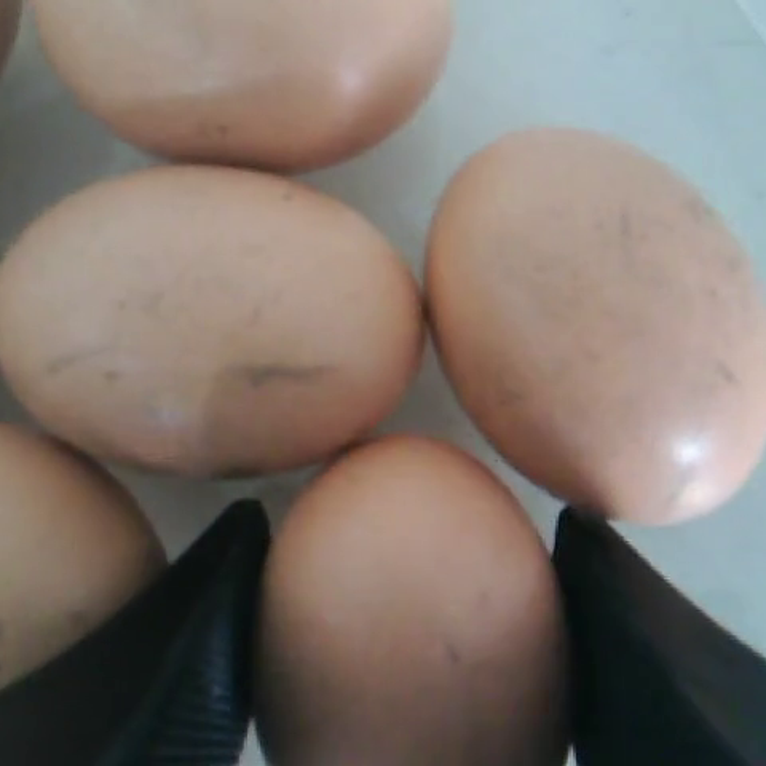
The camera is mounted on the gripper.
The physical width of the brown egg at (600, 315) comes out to 0.042m.
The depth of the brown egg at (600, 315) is 0.095m.
